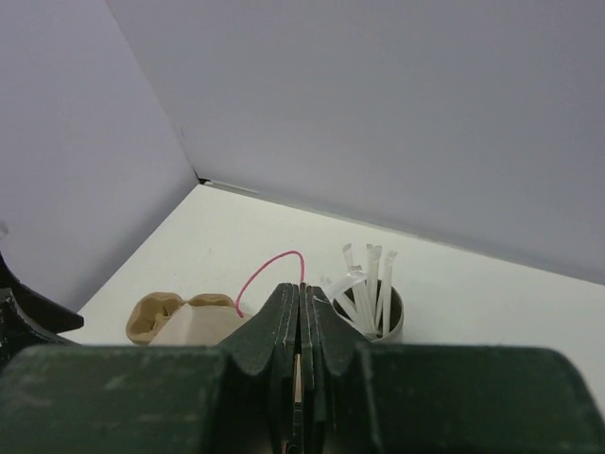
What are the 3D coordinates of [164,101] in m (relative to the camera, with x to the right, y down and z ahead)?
(-0.344, -0.315, 0.939)

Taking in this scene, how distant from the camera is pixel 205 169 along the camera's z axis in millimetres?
1084

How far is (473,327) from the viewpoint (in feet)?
2.105

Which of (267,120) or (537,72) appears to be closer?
(537,72)

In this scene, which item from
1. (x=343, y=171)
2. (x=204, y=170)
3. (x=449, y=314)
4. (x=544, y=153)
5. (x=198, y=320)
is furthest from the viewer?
(x=204, y=170)

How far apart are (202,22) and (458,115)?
494 millimetres

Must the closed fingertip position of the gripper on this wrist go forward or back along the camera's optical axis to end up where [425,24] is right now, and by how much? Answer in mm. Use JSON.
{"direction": "forward", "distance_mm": 359}

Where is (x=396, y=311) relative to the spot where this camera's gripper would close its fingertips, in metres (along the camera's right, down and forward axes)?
(0.144, 0.107, 0.395)

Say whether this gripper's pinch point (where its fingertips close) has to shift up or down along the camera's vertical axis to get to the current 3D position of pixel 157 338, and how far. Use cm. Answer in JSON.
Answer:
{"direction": "down", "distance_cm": 11.4}

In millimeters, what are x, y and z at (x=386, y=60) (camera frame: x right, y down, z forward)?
(133, -257, 574)

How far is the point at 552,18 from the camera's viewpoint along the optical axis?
43.7 cm

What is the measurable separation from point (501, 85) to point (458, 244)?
36.0cm

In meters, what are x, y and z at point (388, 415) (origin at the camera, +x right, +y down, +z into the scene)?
(0.007, 0.015, 0.028)

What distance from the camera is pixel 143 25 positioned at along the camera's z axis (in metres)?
0.776

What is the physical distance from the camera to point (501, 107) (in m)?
0.540

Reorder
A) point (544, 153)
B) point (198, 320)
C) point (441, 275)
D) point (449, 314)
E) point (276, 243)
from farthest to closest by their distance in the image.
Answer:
point (276, 243), point (441, 275), point (449, 314), point (544, 153), point (198, 320)

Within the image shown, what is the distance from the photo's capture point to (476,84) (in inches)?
21.03

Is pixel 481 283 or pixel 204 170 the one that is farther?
pixel 204 170

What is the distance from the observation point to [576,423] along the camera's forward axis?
2.8 cm

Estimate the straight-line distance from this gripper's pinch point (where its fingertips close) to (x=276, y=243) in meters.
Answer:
0.716

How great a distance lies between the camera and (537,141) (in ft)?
1.805

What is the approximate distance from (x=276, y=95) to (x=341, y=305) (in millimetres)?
434

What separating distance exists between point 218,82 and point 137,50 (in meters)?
0.228

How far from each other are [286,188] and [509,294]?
0.545 m

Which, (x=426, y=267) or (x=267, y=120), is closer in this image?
(x=426, y=267)

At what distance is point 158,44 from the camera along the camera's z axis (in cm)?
79.6

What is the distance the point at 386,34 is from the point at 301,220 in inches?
18.18
